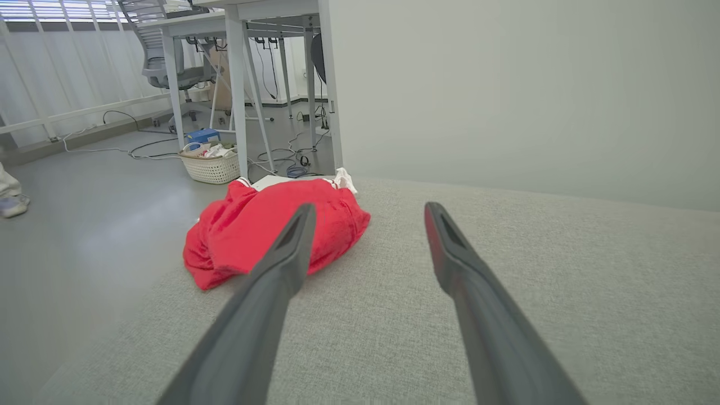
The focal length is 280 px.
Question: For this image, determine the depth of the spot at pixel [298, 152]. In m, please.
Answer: 1.802 metres

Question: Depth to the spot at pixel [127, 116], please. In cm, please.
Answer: 251.7 centimetres

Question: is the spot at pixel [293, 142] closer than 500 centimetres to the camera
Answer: yes

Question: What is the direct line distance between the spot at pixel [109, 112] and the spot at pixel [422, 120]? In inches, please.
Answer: 118.2 inches

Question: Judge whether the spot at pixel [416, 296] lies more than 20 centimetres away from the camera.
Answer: yes

